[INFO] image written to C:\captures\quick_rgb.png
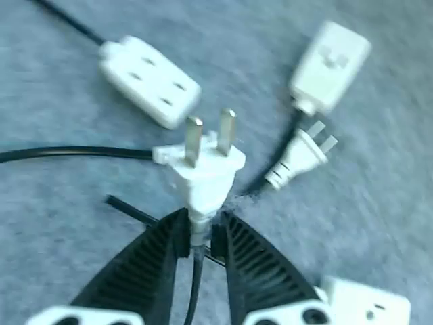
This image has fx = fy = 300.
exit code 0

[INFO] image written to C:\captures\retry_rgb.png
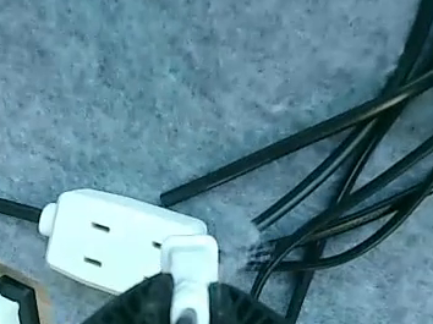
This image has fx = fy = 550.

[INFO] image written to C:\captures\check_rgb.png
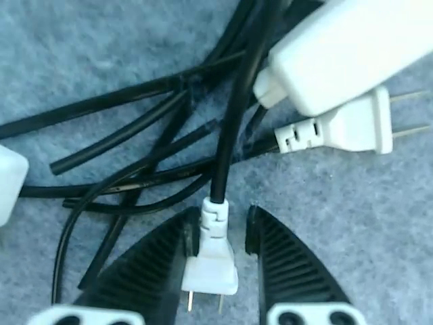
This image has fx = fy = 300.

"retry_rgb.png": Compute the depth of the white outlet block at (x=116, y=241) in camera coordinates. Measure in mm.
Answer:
179
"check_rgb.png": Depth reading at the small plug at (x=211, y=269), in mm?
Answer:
117
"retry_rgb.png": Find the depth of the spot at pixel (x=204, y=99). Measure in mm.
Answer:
187
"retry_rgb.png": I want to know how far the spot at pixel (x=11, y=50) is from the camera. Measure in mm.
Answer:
192
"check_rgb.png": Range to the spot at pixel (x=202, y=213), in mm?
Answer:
113
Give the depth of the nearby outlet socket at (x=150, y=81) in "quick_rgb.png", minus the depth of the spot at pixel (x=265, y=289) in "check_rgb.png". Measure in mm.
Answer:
86
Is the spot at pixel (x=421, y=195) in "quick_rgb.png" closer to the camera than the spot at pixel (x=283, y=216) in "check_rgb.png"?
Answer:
No
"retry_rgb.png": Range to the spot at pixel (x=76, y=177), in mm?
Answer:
198
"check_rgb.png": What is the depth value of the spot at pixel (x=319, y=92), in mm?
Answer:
82
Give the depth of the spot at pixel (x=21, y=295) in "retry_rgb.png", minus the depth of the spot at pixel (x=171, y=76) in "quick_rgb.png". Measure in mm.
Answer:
34
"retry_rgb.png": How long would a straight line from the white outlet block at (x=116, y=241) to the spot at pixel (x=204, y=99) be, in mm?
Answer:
55
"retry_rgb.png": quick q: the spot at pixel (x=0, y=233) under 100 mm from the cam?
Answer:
No
